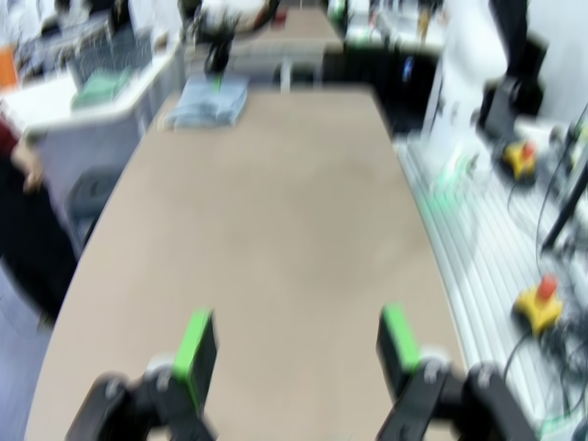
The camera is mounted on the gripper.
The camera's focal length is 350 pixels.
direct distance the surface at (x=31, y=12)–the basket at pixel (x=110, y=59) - 3.67 metres.
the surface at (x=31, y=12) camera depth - 2.82 metres.
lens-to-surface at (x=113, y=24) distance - 3.33 metres.
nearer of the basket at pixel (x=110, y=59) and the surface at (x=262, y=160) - The surface at (x=262, y=160).
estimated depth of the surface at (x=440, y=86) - 1.87 metres.
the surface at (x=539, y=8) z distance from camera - 2.18 metres.
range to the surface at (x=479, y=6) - 0.54 metres.
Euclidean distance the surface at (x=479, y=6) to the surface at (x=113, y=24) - 4.23 metres.
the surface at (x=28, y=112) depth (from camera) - 1.04 metres.
